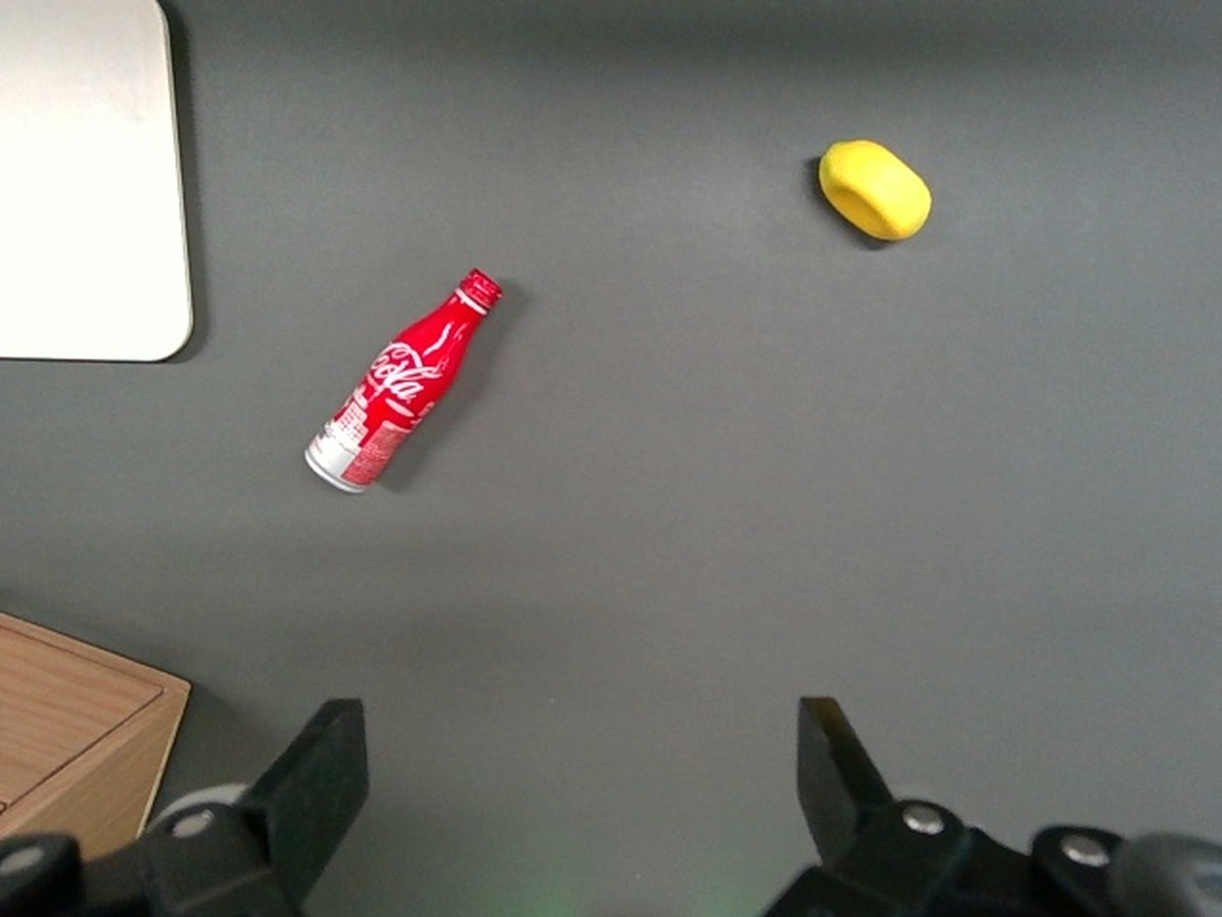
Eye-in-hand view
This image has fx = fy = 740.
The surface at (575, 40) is 0.0 inches above the table.
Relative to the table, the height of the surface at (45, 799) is 6.2 inches.
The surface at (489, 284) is 1.0 inches above the table.
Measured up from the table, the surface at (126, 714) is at 2.8 inches.
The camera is 22.5 inches above the table.
